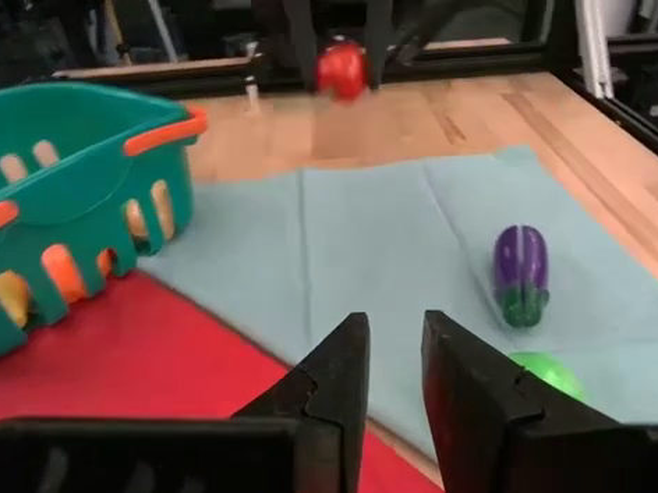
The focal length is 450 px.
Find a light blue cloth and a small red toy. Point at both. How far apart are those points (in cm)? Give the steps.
Light blue cloth: at (310, 245), depth ≈ 33.1 cm
Small red toy: at (340, 63), depth ≈ 19.7 cm
Offset across the image ≈ 8.1 cm
Depth offset = 33.1 − 19.7 = 13.4 cm
Distance = √(offset across the image² + depth offset²) = √(8.1² + 13.4²) = 15.7 cm
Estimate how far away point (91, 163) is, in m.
0.25
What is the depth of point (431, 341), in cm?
9.2
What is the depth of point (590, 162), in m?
0.42
